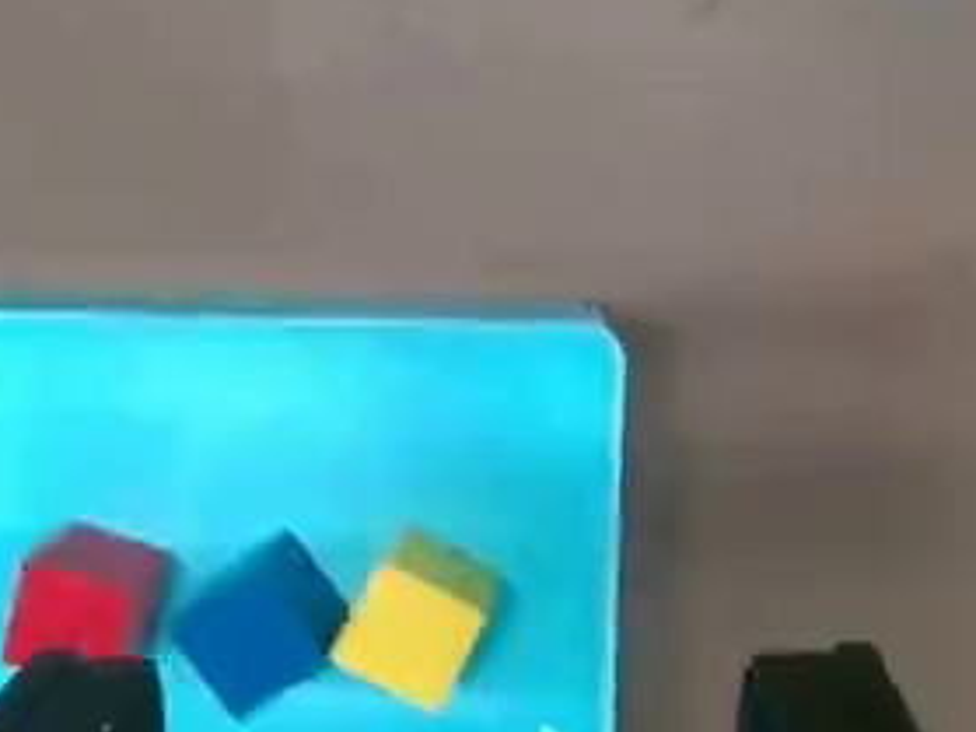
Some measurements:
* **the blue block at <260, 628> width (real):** 6 cm.
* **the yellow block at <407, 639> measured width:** 5 cm.
